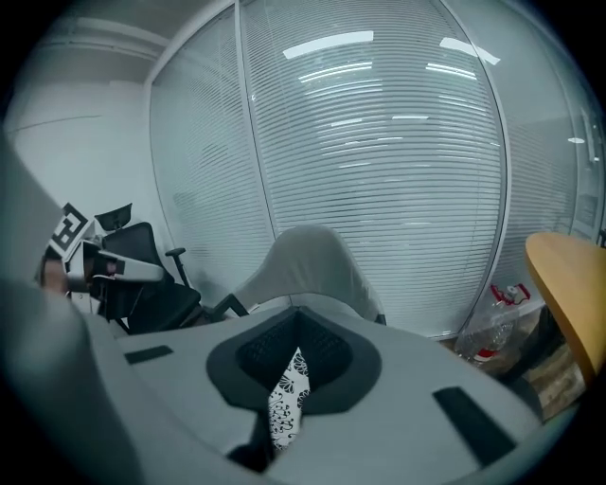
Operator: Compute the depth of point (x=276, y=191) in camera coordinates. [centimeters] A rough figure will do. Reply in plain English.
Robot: Approximately 62 centimetres.
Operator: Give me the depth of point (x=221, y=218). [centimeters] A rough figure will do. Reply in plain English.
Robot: Looks like 78 centimetres.
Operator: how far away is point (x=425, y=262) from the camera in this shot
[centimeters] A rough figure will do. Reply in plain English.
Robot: The camera is 50 centimetres from point (x=425, y=262).
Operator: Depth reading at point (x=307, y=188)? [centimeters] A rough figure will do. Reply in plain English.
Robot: It's about 57 centimetres away.
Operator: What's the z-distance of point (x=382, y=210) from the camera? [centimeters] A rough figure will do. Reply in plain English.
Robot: It's about 50 centimetres away.
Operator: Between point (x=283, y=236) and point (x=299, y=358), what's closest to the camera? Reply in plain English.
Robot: That's point (x=299, y=358).
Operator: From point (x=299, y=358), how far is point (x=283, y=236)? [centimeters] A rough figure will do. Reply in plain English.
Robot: The distance is about 42 centimetres.
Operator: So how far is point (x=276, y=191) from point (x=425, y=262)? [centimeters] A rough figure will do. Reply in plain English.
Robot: Roughly 72 centimetres.
